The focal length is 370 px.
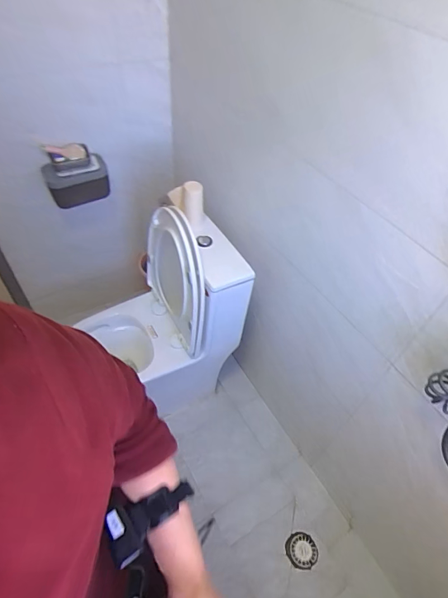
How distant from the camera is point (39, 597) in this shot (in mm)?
219

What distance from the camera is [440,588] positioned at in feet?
3.603

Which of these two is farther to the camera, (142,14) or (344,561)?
(344,561)

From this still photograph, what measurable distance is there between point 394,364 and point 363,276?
8.76 inches

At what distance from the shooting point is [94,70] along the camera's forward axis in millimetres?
1181

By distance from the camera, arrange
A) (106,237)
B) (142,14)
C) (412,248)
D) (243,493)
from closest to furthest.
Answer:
(412,248), (142,14), (243,493), (106,237)

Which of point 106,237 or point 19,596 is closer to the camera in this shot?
point 19,596

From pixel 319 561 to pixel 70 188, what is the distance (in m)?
1.535

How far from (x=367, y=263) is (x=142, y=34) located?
98.8 centimetres

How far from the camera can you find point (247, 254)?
4.456ft

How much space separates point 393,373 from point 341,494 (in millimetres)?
715

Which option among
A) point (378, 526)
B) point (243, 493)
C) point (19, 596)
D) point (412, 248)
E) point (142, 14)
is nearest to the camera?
point (19, 596)

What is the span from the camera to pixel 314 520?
134.9 cm

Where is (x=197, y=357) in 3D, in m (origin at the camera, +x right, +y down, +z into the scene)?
(-0.091, 0.200, 1.267)

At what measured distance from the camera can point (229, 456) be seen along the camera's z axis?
149.3cm

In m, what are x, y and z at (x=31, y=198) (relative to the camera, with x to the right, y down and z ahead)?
(-0.733, -0.381, 1.402)

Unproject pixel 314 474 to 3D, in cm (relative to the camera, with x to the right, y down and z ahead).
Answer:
(35.5, 68.6, 144.3)

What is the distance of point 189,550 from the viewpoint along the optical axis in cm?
41.7

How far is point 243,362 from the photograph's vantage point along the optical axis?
5.187ft

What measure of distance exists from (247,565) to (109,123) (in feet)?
5.214

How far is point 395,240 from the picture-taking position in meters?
0.780

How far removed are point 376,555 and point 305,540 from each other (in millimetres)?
242

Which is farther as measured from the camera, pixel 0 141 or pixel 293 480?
pixel 293 480
